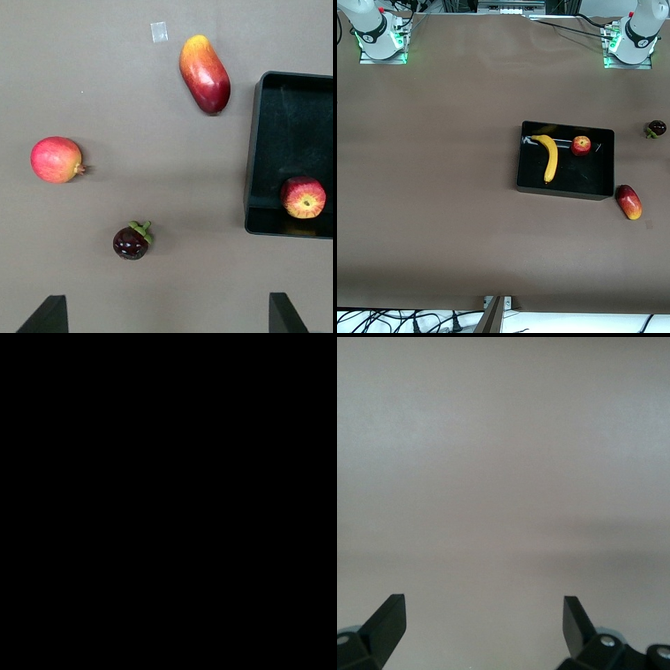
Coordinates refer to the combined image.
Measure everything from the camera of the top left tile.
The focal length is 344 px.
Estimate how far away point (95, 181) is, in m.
0.613
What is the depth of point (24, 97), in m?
0.580
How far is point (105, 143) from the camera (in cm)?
59.7
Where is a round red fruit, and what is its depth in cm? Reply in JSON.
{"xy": [56, 158], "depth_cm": 53.8}
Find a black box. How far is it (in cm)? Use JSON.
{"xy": [296, 124], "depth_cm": 58.2}
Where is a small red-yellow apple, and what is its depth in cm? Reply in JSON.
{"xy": [303, 196], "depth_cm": 54.9}
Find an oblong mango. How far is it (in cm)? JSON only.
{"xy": [206, 74], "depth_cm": 51.6}
